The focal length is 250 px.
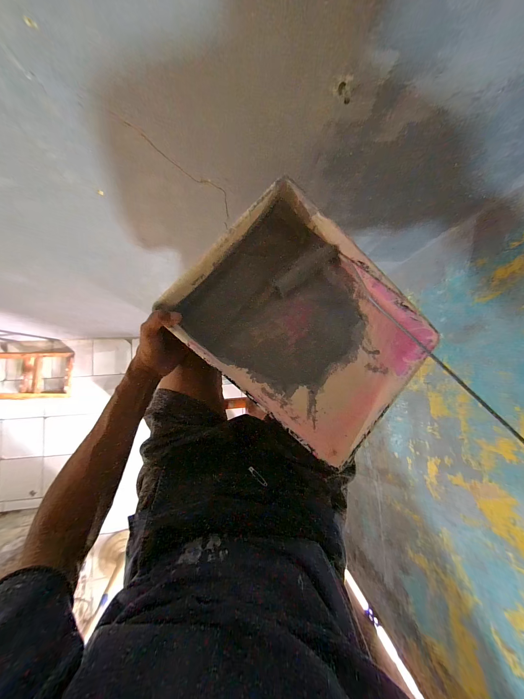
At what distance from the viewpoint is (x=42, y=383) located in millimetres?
2032

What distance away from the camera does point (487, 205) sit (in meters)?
0.588

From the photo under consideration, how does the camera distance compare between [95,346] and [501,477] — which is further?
[95,346]

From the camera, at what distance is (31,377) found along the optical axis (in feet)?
6.304

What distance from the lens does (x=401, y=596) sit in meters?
1.000

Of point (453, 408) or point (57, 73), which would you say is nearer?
point (57, 73)

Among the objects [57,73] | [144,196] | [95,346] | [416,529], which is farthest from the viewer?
[95,346]

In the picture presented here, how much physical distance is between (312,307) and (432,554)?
39.49 inches

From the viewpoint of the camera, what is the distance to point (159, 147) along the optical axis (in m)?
0.402

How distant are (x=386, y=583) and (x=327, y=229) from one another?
149.0cm

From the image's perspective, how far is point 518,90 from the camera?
349 mm

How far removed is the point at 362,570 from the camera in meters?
1.283

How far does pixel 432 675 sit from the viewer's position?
33.09 inches

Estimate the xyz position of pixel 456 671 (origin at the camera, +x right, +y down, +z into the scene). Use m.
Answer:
(0.593, 0.985, 0.748)

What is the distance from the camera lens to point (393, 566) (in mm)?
1040

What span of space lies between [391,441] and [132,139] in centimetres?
120.1

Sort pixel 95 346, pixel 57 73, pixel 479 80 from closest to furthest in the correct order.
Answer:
pixel 57 73
pixel 479 80
pixel 95 346

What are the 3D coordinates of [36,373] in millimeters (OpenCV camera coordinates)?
(-1771, 188, 1924)

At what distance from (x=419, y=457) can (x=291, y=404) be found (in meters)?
0.753

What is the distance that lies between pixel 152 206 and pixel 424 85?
50.2cm

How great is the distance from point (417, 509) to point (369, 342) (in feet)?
2.808

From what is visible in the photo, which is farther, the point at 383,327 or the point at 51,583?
the point at 383,327

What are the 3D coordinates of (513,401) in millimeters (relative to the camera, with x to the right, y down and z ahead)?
(576, 120, 564)
